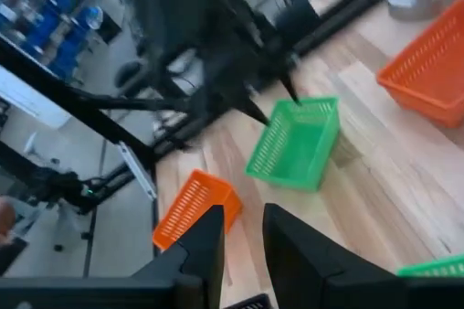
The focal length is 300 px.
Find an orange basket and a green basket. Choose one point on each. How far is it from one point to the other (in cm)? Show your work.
Orange basket: pixel (443, 77), depth ≈ 41.5 cm
Green basket: pixel (289, 158), depth ≈ 52.1 cm
Difference in the image plane ≈ 22.2 cm
Depth difference = 52.1 - 41.5 = 10.6 cm
Distance = √(difference in the image plane² + depth difference²) = √(22.2² + 10.6²) = 24.6 cm
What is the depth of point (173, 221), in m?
0.56
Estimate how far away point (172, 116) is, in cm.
82.8
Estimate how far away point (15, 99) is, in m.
3.54
